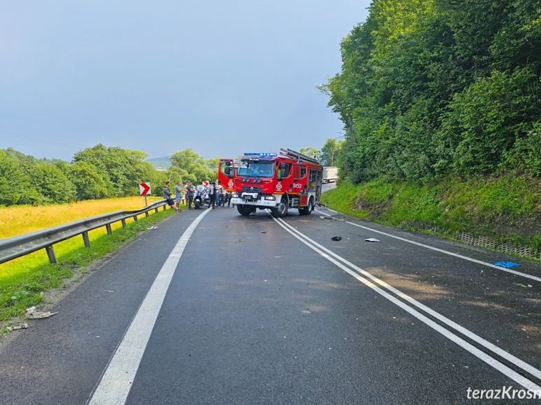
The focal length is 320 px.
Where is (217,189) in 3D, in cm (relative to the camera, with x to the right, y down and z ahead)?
(-425, -107, 2539)

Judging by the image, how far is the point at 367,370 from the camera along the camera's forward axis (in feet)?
8.96

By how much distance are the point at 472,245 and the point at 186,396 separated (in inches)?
342

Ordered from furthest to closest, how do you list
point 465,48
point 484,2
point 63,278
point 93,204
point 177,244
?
point 93,204
point 465,48
point 484,2
point 177,244
point 63,278

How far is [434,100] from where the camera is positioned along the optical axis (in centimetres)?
1446

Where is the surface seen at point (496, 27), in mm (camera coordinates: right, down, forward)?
(8394, -6507, 11733)

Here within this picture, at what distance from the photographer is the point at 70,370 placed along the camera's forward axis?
8.84ft

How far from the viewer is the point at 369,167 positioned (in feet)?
68.1

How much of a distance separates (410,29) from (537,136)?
1369 centimetres

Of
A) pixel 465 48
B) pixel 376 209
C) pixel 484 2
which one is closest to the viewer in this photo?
pixel 484 2

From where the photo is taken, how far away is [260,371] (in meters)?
2.71

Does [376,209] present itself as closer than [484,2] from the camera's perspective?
No

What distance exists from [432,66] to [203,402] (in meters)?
15.5

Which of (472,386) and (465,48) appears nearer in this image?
(472,386)

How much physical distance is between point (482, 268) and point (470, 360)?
385cm

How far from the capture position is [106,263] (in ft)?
21.1

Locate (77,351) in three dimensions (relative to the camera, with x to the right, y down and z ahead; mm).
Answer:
(-1838, 1422, 3006)

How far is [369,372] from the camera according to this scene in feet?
8.83

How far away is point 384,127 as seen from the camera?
62.0 ft

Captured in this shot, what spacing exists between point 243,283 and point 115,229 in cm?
748

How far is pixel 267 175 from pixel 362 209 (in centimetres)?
608

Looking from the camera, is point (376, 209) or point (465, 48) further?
point (376, 209)

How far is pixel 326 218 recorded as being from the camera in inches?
611
